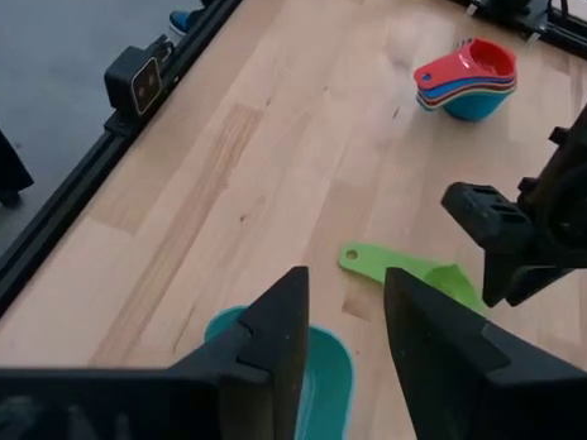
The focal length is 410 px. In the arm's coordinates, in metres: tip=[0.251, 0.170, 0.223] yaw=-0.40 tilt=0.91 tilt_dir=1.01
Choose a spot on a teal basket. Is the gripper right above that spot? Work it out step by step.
Teal basket: at (324, 415)
Going straight down, the gripper lands at: (259, 392)
Offset right in the picture ≈ 0.043 m
Offset up in the picture ≈ -0.018 m
Picture right, in the arm's axes = (cos(yaw), sin(yaw)) = (cos(-0.40), sin(-0.40)) = (0.921, -0.389)
Picture up, in the arm's axes = (-sin(yaw), cos(yaw)) = (0.389, 0.921)
Move = offset right · picture right + offset up · picture up = 0.043 · (0.921, -0.389) + (-0.018) · (0.389, 0.921) = (0.033, -0.033) m
Goal = tip + move = (0.251, 0.170) + (0.033, -0.033) = (0.284, 0.137) m
Length of the move = √(0.033² + (-0.033)²) = 0.047 m
Lined up (within 0.02 m)? 0.047 ≥ 0.02, so no
